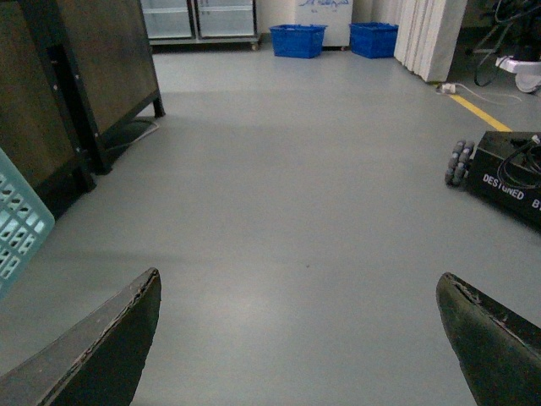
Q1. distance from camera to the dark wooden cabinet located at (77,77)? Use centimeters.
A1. 107.5 cm

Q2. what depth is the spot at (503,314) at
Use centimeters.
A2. 7.8 cm

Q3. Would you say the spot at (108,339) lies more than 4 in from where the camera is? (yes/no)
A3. no

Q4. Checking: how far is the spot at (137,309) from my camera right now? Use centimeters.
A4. 8.2 cm

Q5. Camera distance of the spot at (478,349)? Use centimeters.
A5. 8.1 cm

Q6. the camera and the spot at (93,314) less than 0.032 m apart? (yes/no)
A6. no

